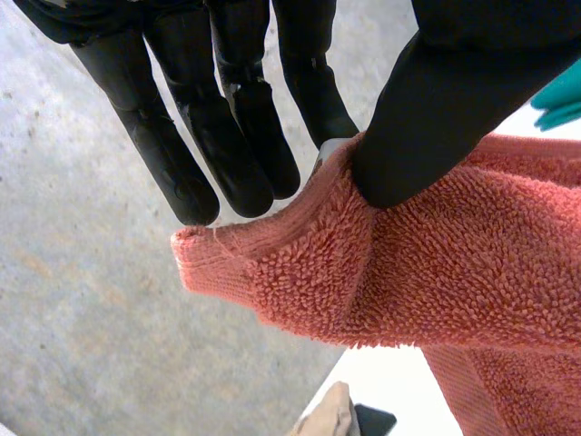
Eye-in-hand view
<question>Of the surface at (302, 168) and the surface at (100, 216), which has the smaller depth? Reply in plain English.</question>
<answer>It looks like the surface at (100, 216) is nearer.</answer>
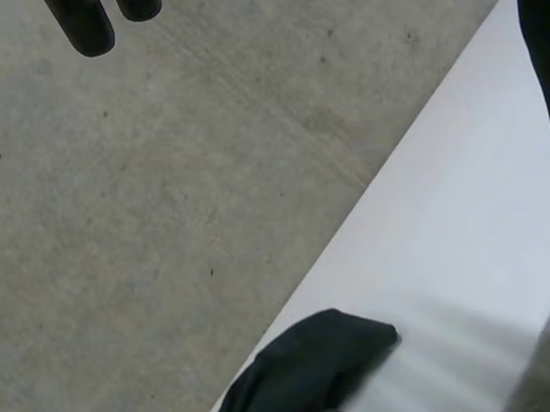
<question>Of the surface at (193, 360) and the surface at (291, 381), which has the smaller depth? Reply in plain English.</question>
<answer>It looks like the surface at (291, 381) is nearer.</answer>
